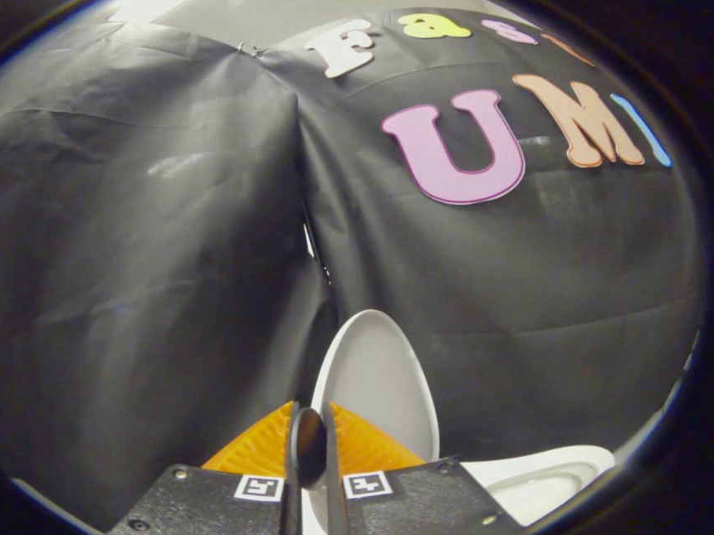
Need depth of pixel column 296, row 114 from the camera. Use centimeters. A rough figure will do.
Looks like 61 cm.

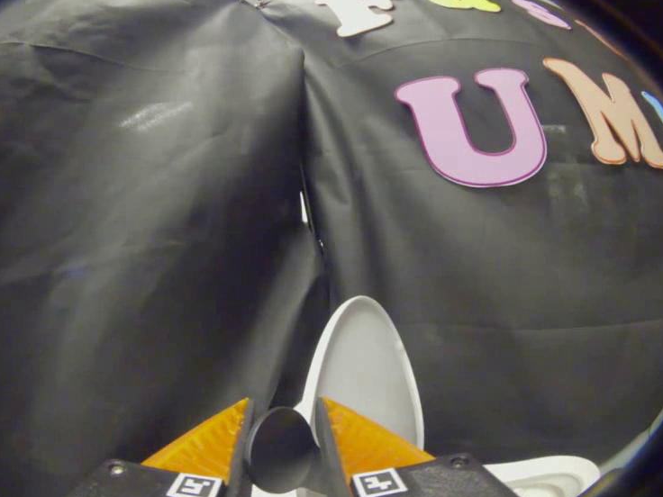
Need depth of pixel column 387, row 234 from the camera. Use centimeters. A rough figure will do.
Looks like 52 cm.

